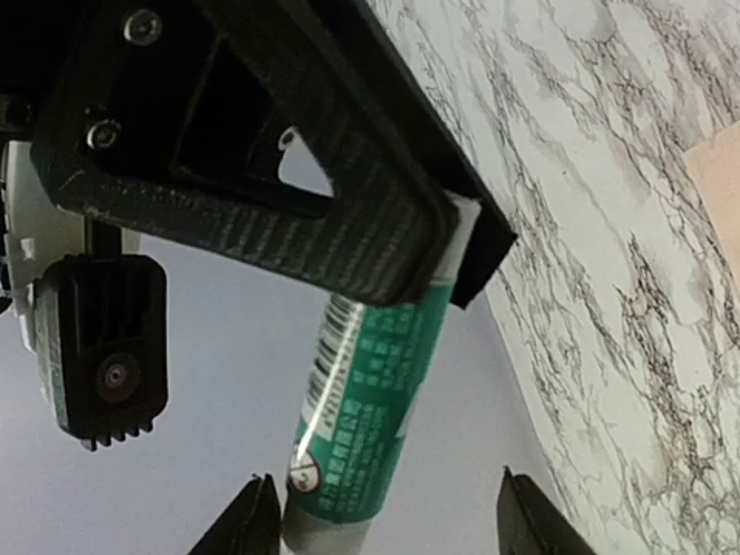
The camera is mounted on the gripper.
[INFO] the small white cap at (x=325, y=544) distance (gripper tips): 15 mm
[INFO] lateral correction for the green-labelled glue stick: left by 3 mm
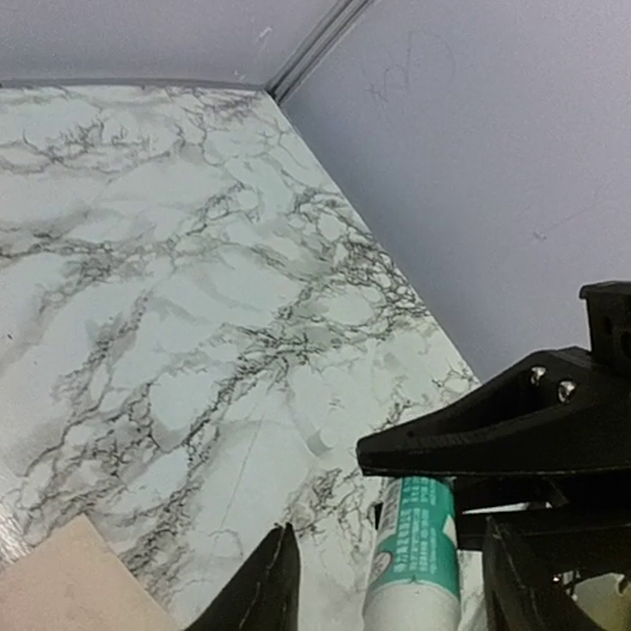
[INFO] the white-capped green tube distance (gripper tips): 12 mm
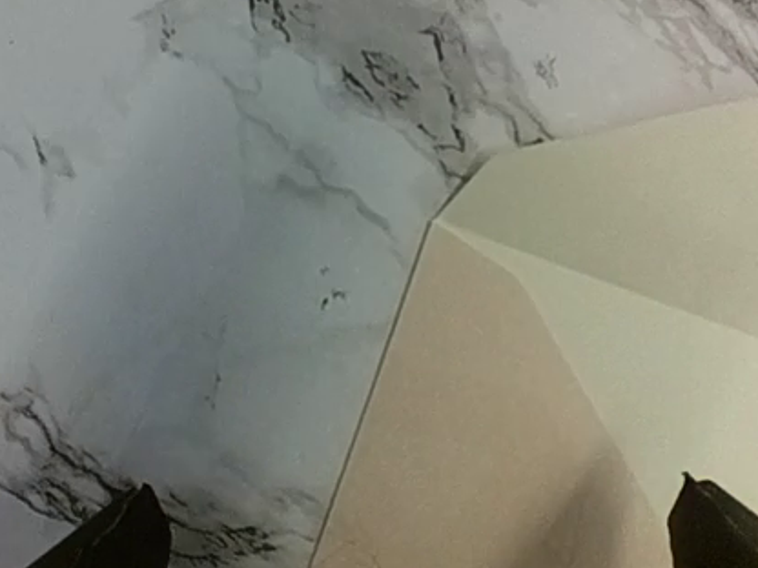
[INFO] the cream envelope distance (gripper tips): 80 mm
